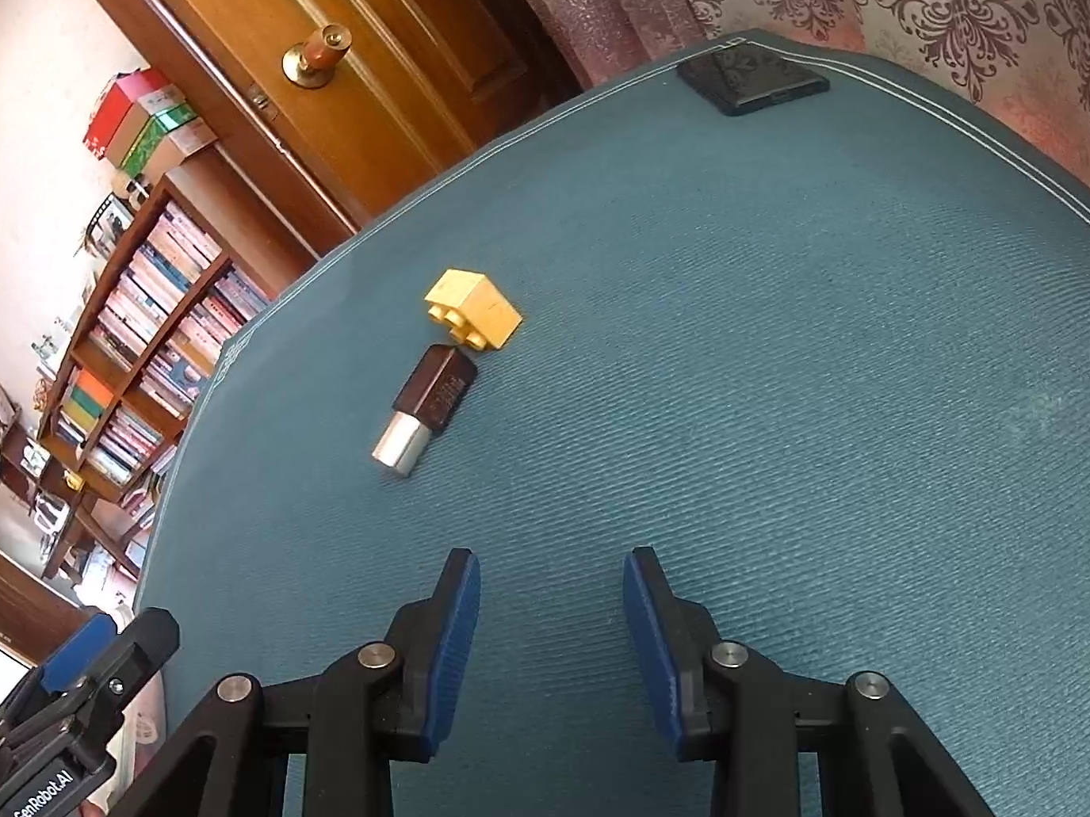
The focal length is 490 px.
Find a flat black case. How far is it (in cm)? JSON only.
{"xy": [754, 80], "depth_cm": 24.6}
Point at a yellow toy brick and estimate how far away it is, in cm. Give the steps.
Position in the image: (474, 307)
Edges: (451, 334), (494, 285)
Span in the image = sqrt((494 - 451)^2 + (334 - 285)^2) = 65 px
True span: about 2.9 cm
Distance = focal length * true span / span in the image = 490 * 2.9 / 65 = 21.9 cm
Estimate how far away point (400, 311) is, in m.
0.307
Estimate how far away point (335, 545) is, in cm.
20.6
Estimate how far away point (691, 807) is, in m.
0.086
